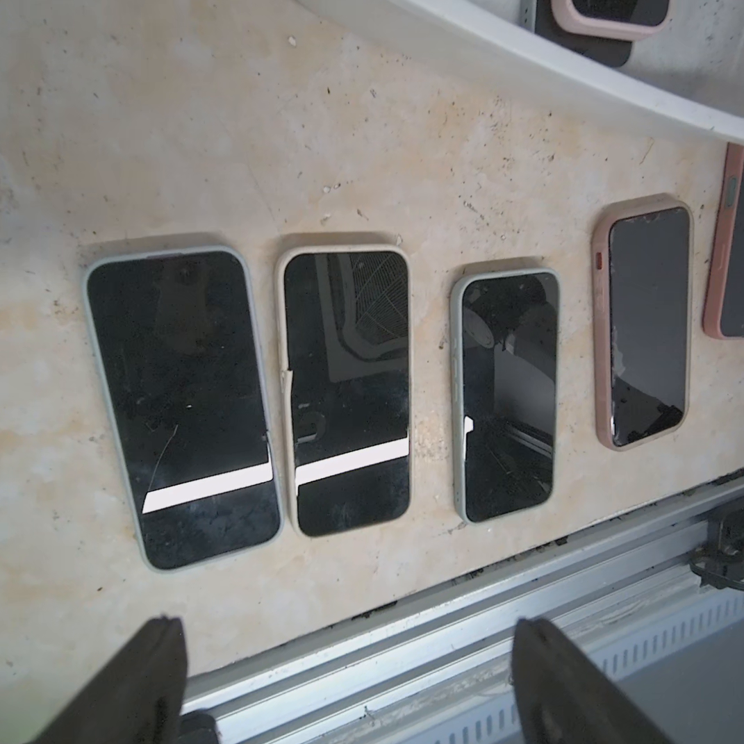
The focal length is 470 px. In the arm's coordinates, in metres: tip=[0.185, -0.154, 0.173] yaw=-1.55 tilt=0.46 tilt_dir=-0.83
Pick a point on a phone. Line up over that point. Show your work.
Phone: at (168, 303)
Where the gripper would land: (228, 419)
Gap right in the picture ≈ -0.026 m
Gap up in the picture ≈ 0.056 m
Picture right, in the arm's axes = (cos(yaw), sin(yaw)) = (cos(-1.55), sin(-1.55)) = (0.021, -1.000)
Picture up, in the arm's axes = (-sin(yaw), cos(yaw)) = (1.000, 0.021)
Move = gap right × picture right + gap up × picture up = -0.026 × (0.021, -1.000) + 0.056 × (1.000, 0.021) = (0.055, 0.027) m
New position = tip + move = (0.185, -0.154) + (0.055, 0.027) = (0.240, -0.127) m
Distance to move = √(0.055² + 0.027²) = 0.061 m
Already lined up (within 0.02 m)? 0.061 ≥ 0.02, so no
